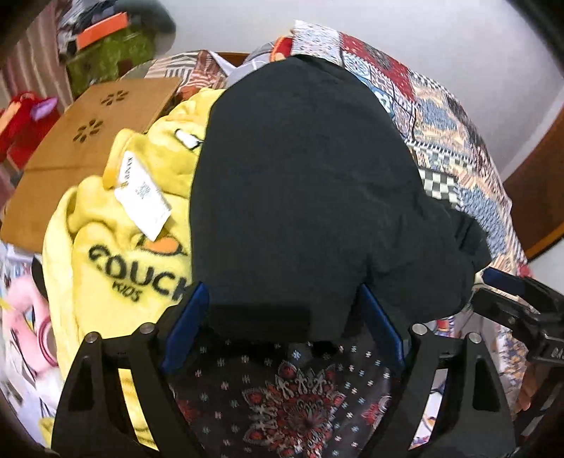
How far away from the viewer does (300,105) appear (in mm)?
145

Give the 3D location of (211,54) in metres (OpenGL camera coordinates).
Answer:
(-0.226, 0.556, -0.501)

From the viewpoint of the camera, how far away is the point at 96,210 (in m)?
0.14

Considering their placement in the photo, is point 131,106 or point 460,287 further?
point 131,106

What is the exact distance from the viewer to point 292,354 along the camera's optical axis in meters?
0.14

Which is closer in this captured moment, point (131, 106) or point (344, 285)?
point (344, 285)

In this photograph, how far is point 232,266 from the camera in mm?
118

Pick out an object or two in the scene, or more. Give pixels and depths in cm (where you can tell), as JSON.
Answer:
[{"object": "yellow garment", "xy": [120, 246], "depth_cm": 12.6}, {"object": "brown cardboard box", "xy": [81, 152]}, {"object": "dark flowered cloth", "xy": [292, 387], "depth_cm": 12.0}, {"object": "large black zip garment", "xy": [303, 197], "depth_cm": 12.5}]

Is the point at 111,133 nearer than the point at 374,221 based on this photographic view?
No

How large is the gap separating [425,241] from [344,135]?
9.4 cm

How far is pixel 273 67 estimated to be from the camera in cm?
16.3

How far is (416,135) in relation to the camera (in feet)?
1.22

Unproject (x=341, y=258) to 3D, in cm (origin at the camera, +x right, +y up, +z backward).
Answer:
(3.2, -1.7, -11.4)

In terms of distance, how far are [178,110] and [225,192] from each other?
0.23 metres

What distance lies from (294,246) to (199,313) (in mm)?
61

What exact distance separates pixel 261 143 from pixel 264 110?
3.1 centimetres

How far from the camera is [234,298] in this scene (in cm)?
11.1

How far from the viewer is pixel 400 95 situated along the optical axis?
1.152 ft
